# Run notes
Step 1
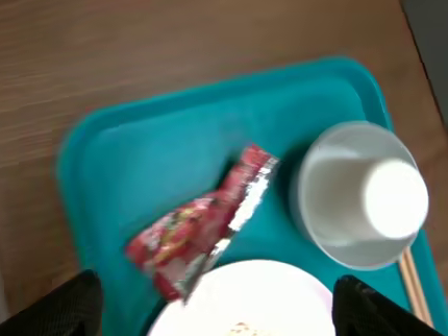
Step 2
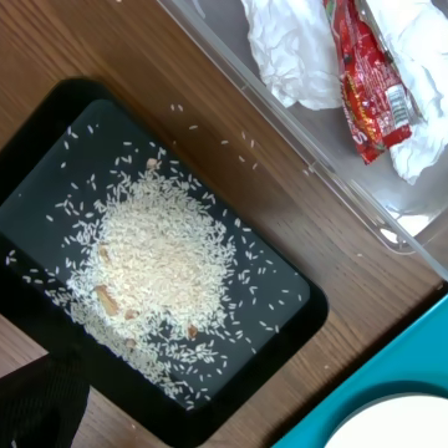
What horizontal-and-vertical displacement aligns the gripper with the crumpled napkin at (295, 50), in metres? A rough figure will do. right by 0.01 m / up by 0.06 m
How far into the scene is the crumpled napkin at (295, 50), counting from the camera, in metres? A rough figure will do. 0.31 m
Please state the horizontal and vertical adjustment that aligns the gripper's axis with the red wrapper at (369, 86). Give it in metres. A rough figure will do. right by 0.07 m / up by 0.03 m
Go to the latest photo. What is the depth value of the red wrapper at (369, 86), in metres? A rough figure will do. 0.31 m
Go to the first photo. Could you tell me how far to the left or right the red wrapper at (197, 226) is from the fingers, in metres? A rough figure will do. left by 0.02 m
